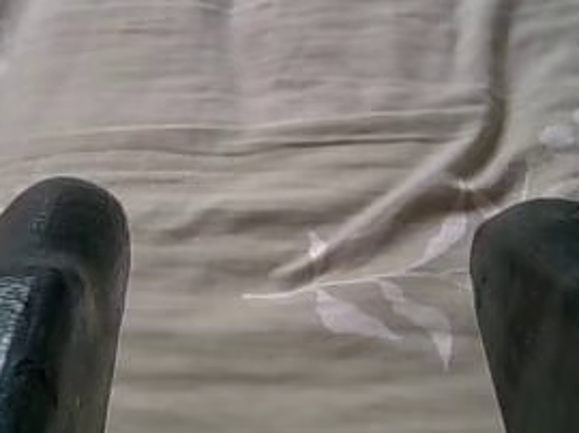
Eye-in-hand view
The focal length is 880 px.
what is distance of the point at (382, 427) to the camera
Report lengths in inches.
Roughly 14.9 inches from the viewpoint.
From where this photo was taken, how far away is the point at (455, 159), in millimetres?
The depth is 451 millimetres.
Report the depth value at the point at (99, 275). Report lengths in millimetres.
The camera is 84 millimetres from the point at (99, 275).
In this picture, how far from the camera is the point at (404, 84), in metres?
Approximately 0.482 metres.
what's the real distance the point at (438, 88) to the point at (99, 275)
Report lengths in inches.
My estimate is 16.3 inches.
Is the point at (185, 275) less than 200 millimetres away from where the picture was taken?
no
